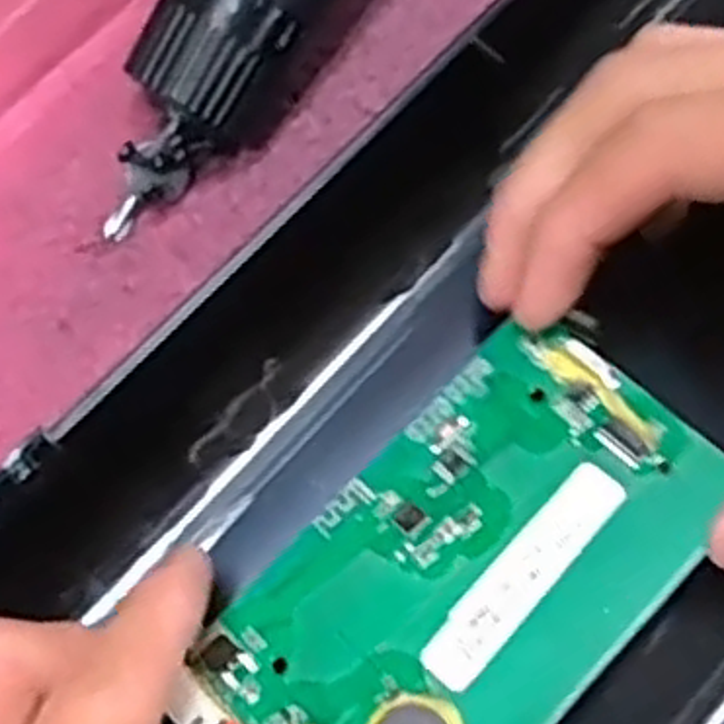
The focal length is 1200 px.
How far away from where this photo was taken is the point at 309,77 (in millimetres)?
294

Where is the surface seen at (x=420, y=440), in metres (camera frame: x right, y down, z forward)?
(0.012, 0.016, 0.237)

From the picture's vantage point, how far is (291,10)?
0.876 feet

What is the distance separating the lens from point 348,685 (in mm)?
221

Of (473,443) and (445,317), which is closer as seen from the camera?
(473,443)

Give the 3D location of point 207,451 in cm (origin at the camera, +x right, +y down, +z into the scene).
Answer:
(-3.2, 1.9, 25.6)

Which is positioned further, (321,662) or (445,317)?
(445,317)

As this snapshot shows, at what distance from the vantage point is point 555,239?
0.223 meters

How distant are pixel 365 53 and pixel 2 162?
8.9 centimetres

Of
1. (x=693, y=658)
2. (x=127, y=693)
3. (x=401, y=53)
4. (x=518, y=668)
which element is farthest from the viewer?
(x=401, y=53)

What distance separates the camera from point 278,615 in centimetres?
23.0

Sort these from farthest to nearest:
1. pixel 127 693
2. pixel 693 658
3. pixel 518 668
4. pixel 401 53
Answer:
pixel 401 53 → pixel 693 658 → pixel 518 668 → pixel 127 693

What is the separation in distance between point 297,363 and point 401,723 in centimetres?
8.4

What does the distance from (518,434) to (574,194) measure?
0.158 feet

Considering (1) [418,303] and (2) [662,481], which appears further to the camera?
(1) [418,303]

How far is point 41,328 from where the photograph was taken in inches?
10.78

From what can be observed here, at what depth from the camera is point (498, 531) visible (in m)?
0.227

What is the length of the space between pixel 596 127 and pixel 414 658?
0.347ft

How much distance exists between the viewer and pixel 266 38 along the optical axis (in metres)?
0.268

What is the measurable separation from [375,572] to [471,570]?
0.060 ft

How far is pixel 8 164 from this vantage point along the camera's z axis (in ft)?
0.940

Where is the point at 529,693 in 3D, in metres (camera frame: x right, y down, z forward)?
(0.031, 0.061, 0.217)

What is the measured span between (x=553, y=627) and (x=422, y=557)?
2.8cm
